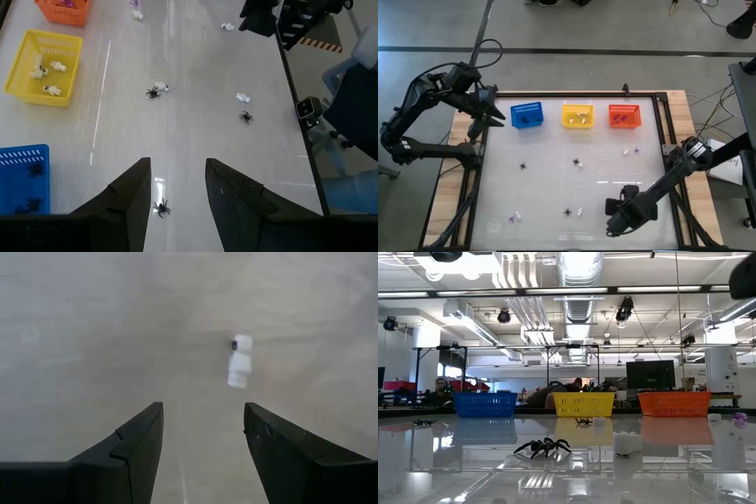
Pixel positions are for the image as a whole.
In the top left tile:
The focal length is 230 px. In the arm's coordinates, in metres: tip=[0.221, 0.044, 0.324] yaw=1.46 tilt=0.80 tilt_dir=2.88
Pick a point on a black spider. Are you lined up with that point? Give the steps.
Black spider: pixel (161, 207)
Spot straight below the gripper: (137, 216)
Offset right in the image ≈ 0.045 m
Offset up in the image ≈ 0.016 m
Image right, in the arm's axes = (cos(yaw), sin(yaw)) = (cos(1.46), sin(1.46)) = (0.111, 0.994)
Image up, in the arm's axes = (-sin(yaw), cos(yaw)) = (-0.994, 0.111)
Move = offset right × image right + offset up × image up = 0.045 × (0.111, 0.994) + 0.016 × (-0.994, 0.111) = (-0.011, 0.047) m
New position = tip + move = (0.221, 0.044) + (-0.011, 0.047) = (0.210, 0.091) m
Distance to move = √((-0.011)² + 0.047²) = 0.048 m
Lined up (within 0.02 m)? 0.048 ≥ 0.02, so no
